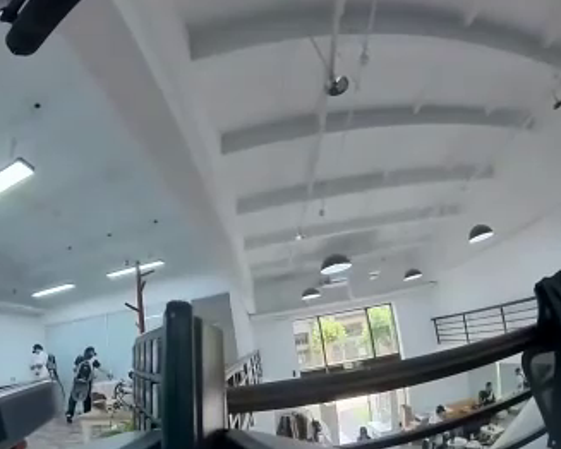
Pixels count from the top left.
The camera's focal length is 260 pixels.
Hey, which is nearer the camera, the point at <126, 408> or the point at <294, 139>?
point at <126, 408>
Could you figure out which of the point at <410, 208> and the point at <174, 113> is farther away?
point at <410, 208>
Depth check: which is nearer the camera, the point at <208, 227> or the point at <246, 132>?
point at <208, 227>
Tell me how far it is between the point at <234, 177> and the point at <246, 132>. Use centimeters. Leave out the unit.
85
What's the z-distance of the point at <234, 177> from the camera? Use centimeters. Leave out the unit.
416
